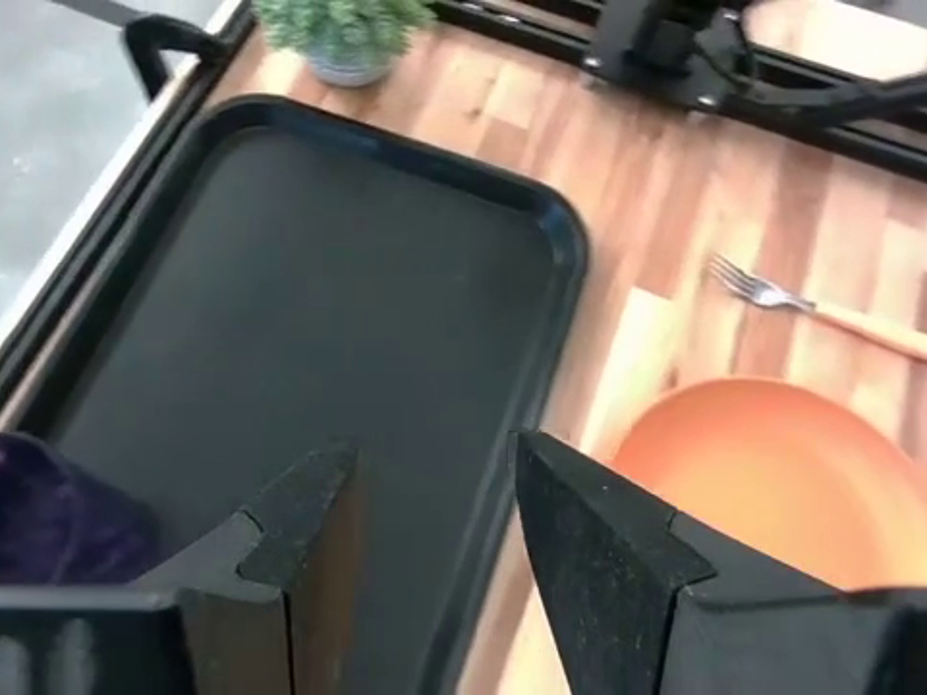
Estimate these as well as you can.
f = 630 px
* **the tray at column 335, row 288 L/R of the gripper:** Left
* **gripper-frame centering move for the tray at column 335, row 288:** 2 inches left; 3 inches down
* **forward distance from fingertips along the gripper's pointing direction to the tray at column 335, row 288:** 16 inches
